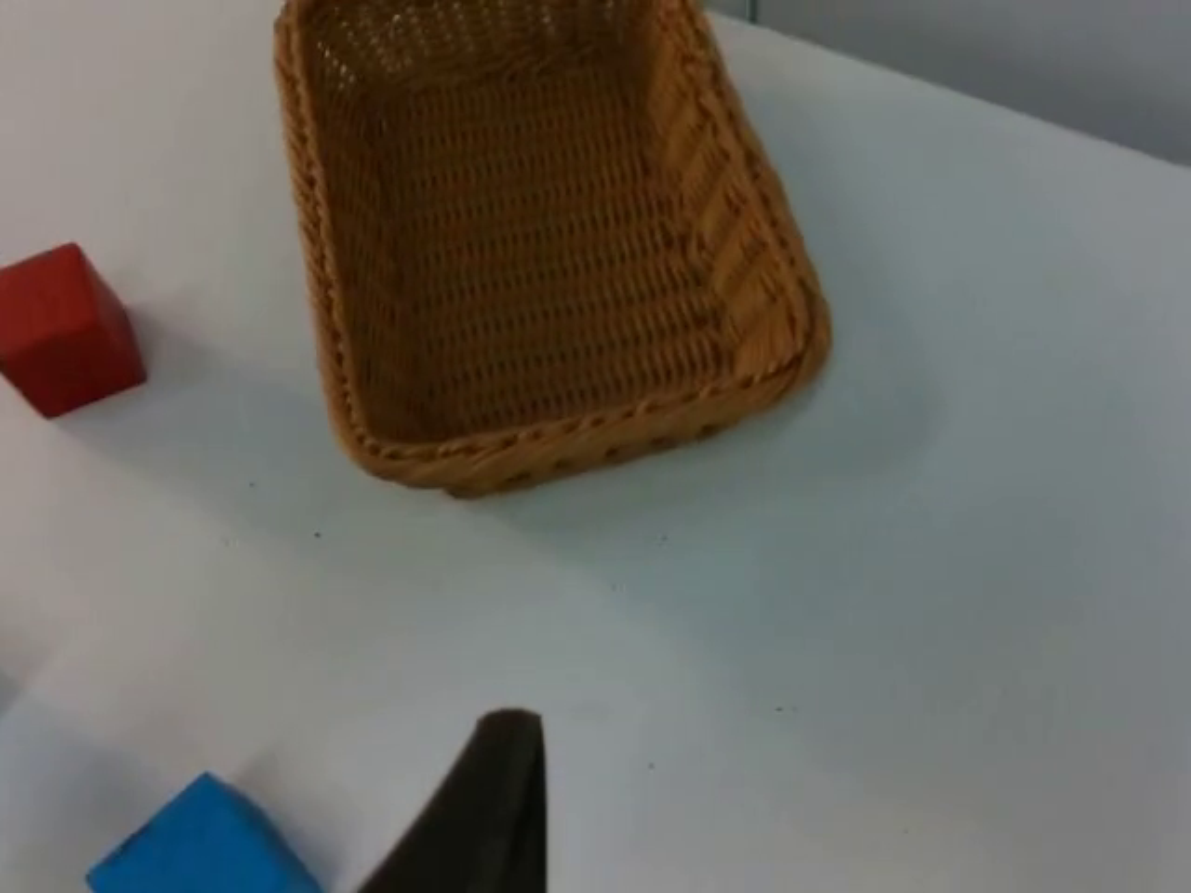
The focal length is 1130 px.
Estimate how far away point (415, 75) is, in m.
0.584
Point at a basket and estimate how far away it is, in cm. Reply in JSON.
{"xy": [561, 274], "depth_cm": 52.5}
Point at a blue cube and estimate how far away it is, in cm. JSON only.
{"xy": [209, 841], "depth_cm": 37.2}
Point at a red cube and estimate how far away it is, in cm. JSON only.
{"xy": [67, 345], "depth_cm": 48.6}
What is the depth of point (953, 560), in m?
0.453
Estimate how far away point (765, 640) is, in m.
0.442
